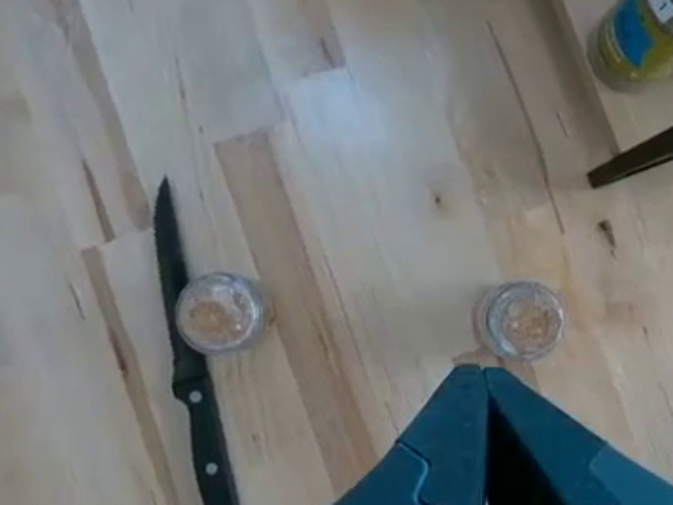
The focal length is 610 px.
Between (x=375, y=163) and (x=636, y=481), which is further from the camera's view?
(x=375, y=163)

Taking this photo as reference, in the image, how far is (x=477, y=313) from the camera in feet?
1.128

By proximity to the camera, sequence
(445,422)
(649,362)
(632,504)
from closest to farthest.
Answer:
(632,504), (445,422), (649,362)

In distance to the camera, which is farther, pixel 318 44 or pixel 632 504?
pixel 318 44

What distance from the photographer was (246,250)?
353mm

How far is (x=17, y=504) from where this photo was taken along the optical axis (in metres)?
0.345

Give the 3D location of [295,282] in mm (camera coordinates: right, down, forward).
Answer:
(-21, 17, 351)

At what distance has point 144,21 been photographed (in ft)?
1.203

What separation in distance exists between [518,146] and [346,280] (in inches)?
5.05

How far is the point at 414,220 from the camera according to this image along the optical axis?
35.2 centimetres

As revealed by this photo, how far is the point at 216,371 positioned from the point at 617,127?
0.831 feet

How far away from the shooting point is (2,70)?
366 millimetres

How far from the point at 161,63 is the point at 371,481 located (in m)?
0.342

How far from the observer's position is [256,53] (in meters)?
0.363

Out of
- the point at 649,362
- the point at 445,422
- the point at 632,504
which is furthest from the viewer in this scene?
the point at 649,362

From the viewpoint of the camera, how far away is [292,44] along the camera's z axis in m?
0.363

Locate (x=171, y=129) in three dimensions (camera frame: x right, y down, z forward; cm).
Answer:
(-9.0, -6.8, 36.1)

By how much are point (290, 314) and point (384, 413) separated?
7.7 cm

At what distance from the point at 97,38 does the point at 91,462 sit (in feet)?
0.764

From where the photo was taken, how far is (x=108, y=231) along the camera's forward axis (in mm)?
357

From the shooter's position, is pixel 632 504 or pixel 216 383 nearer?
pixel 632 504

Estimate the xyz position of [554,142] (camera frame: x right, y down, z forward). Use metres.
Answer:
(0.130, -0.065, 0.353)

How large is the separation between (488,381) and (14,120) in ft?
1.136
